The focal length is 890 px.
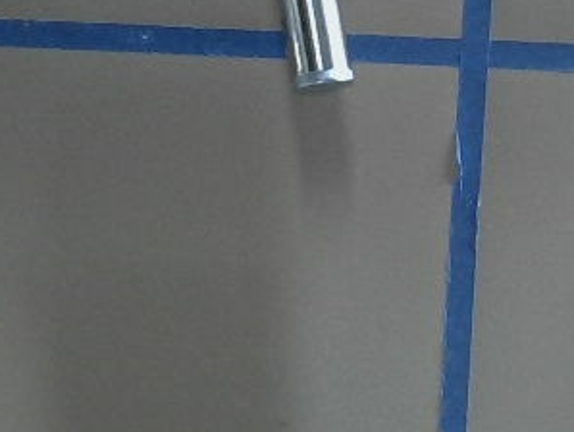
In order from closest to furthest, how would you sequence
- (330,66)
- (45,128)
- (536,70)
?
(330,66) → (536,70) → (45,128)

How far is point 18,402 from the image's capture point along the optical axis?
0.34m

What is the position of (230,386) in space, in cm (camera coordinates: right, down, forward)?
(-2.0, 6.2, 33.3)

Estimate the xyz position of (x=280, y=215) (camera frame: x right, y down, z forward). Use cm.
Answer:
(-0.2, 0.0, 32.4)

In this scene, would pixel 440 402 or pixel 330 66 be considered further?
pixel 440 402

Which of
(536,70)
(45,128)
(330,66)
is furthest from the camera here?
(45,128)

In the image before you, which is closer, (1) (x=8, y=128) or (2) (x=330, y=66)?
(2) (x=330, y=66)

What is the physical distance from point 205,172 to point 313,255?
0.05 m

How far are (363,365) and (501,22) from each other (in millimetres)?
133

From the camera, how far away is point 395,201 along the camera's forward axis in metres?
0.32

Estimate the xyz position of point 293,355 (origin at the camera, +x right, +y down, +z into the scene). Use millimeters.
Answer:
(3, 51, 329)

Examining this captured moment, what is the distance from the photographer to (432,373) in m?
0.32

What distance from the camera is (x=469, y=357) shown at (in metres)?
0.32

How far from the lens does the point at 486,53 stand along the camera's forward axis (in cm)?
31.0

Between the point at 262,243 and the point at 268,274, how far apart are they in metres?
0.01

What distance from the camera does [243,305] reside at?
0.33m

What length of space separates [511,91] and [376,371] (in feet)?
0.37

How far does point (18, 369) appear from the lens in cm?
34.0

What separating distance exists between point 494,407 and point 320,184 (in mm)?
103

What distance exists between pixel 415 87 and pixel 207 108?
0.07 metres

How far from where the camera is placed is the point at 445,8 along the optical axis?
309mm

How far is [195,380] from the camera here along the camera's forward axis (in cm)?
33.4
